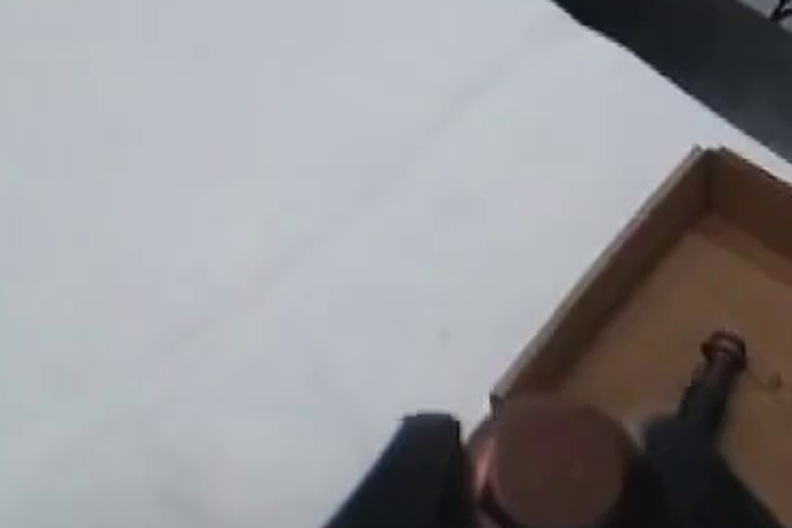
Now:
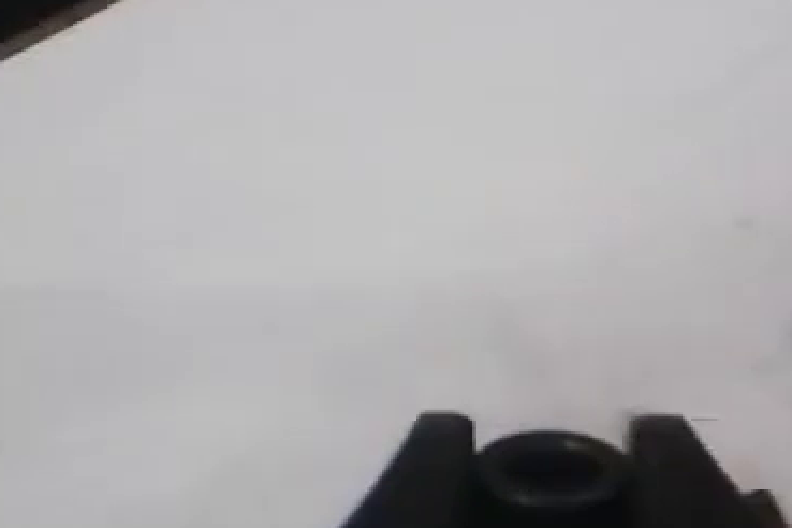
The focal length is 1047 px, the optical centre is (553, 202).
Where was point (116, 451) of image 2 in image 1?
out of view
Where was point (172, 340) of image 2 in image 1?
out of view
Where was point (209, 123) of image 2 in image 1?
out of view
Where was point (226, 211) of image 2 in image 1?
out of view
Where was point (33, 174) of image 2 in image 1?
out of view
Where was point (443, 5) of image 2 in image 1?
out of view
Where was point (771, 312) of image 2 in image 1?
hidden
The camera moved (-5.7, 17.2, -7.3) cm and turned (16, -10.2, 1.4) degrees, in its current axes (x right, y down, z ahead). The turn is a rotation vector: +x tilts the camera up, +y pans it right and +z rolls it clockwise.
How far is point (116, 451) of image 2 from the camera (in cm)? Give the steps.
Match in image 1: out of view, so can't triangulate
Estimated depth ≈ 46.1 cm
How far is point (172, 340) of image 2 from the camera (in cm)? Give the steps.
Match in image 1: out of view, so can't triangulate
Estimated depth ≈ 50.6 cm
